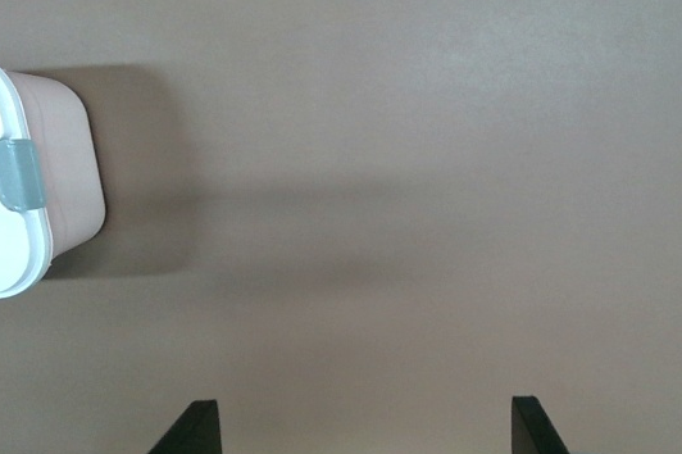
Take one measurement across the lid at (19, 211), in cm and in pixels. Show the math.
Physical size ≈ 19.1 cm
Opposite edges: (19, 95), (19, 293)
Apparent size = 293 − 95 = 198 px
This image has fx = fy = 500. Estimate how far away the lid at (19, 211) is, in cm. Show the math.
Depth = focal length × physical size / apparent size = 500 × 19.1 / 198 = 48.2 cm
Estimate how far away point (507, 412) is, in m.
0.65
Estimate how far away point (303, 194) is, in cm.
59.4
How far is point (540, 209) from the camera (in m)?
0.58
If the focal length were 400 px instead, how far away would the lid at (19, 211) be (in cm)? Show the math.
Depth = focal length × physical size / apparent size = 400 × 19.1 / 198 = 38.6 cm
